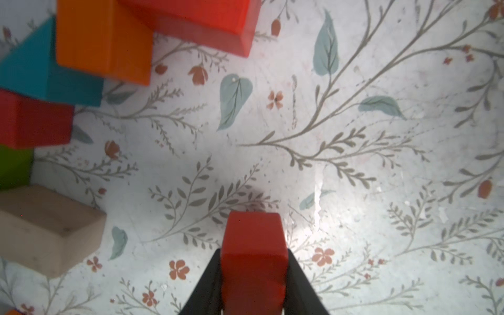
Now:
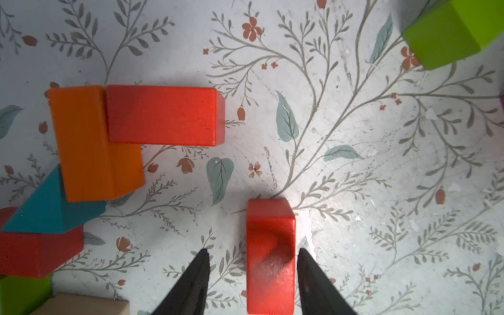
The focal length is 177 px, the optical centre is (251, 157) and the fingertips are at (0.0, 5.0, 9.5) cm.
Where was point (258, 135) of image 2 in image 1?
[289, 59]
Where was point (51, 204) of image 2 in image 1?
[37, 61]
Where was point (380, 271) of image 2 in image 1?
[387, 256]
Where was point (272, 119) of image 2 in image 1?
[310, 43]
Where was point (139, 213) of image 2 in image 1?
[135, 118]
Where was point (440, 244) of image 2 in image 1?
[466, 245]
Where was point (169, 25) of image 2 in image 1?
out of view
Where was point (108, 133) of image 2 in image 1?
out of view
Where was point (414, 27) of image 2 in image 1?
out of view
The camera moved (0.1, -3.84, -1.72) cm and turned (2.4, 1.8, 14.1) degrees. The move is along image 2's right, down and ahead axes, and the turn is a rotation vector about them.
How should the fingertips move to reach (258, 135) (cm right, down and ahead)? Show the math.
In image 1: (289, 59)
Lens distortion: small
With the camera's turn undone = (289, 59) rotated by (-2.4, -1.8, -14.1) degrees = (259, 63)
Disparity in y = 63 - 135 = -72 px
Pixels from centre = 63 - 157 = -94 px
Depth = (focal length × move down - pixels from centre × move ahead) / disparity = (177 × (-3.84) - (-94) × (-1.72)) / (-72) = (-679.68 - 161.68) / (-72) = -841.36 / (-72) = 11.7 cm
Right of the camera ≈ 0.4 cm
Down from the camera ≈ -1.3 cm
From the fingertips = (right, down, depth) - fingertips = (0.4, -1.3, 11.7) - (0.0, 5.0, 9.5) = (0.4, -6.3, 2.2) cm
Between the fingers? no
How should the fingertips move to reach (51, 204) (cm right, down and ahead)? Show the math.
In image 1: (37, 61)
Lens distortion: small, but non-square pixels can throw off triangulation
Depth by eye ≈ 10.2 cm
Right of the camera = (x - centre x) × depth / focal length = (51 - 251) × 10.2 / 177 = -11.5 cm
Down from the camera = (y - centre y) × depth / focal length = (204 - 157) × 10.2 / 177 = 2.7 cm
From the fingertips = (right, down, depth) - fingertips = (-11.5, 2.7, 10.2) - (0.0, 5.0, 9.5) = (-11.5, -2.3, 0.7) cm
Between the fingers? no
